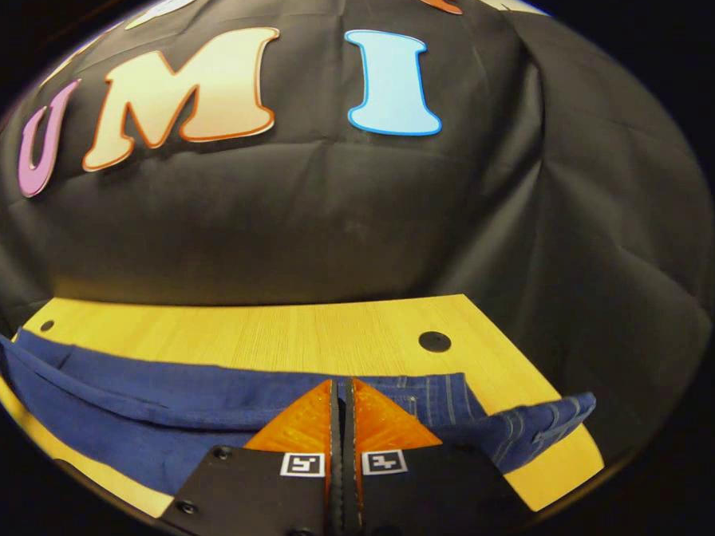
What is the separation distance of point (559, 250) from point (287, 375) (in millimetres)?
747

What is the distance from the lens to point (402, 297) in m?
0.564

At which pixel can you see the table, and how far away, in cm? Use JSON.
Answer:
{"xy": [277, 336], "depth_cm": 39.4}

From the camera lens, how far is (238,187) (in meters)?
0.367

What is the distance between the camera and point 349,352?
374 millimetres

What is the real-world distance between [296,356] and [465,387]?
9.86 inches

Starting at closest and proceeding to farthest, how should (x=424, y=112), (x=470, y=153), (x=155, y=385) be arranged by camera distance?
1. (x=155, y=385)
2. (x=424, y=112)
3. (x=470, y=153)

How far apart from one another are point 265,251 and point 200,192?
0.167 meters

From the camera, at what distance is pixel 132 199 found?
30.9 cm

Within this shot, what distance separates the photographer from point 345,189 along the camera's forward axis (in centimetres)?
41.9

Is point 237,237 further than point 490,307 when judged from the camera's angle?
No

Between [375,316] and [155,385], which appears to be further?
[375,316]

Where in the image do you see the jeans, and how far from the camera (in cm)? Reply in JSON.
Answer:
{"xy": [149, 408], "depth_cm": 17.4}

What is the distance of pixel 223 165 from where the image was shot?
342 mm

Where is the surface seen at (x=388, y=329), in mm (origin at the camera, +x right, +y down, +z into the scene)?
(55, 122, 438)

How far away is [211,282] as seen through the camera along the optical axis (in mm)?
429

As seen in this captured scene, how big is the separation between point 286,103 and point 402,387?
51.4 centimetres

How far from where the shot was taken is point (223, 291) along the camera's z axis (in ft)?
1.453

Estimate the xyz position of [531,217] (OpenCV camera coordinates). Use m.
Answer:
(0.485, -0.160, 0.581)
